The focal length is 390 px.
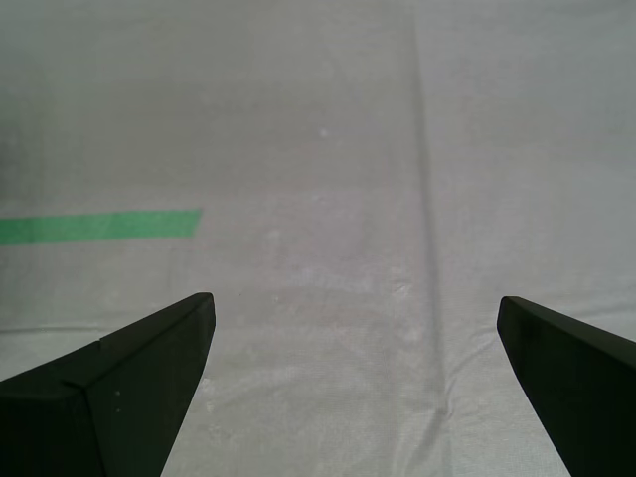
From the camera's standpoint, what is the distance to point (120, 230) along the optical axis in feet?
0.880

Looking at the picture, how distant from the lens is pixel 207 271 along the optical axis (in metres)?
0.268

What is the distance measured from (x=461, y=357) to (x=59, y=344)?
0.278m

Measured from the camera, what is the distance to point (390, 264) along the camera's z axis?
27.4 centimetres

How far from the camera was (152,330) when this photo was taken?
0.078m

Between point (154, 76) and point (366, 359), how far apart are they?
0.256m

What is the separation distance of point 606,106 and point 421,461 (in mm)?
297

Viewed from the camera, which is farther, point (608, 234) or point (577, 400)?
point (608, 234)

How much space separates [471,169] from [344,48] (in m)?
0.132

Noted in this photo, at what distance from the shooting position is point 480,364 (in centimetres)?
27.0

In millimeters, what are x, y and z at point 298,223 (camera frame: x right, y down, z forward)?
(-19, -12, 274)

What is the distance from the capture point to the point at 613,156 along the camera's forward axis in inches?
11.39

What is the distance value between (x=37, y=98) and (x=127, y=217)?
0.111 metres

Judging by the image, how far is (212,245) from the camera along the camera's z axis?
270 millimetres

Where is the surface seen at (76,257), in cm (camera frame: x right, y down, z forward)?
(-17.4, 1.2, 26.5)

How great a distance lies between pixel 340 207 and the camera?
27.7 cm

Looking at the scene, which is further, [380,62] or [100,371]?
[380,62]

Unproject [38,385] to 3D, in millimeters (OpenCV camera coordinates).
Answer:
(-43, 22, 56)

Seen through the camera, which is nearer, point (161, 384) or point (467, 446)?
point (161, 384)

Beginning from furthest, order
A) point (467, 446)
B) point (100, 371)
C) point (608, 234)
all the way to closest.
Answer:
point (608, 234) → point (467, 446) → point (100, 371)

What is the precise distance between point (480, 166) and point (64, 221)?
30.3 cm

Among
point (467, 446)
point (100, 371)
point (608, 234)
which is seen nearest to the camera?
point (100, 371)

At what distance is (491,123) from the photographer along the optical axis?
11.32 inches
